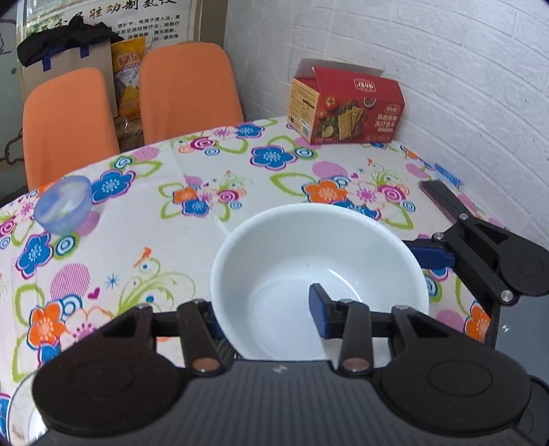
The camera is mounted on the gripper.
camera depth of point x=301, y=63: 44 cm
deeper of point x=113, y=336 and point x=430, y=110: point x=430, y=110
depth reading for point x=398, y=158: 50 cm
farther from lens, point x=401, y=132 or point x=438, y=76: point x=401, y=132
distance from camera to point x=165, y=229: 29 cm
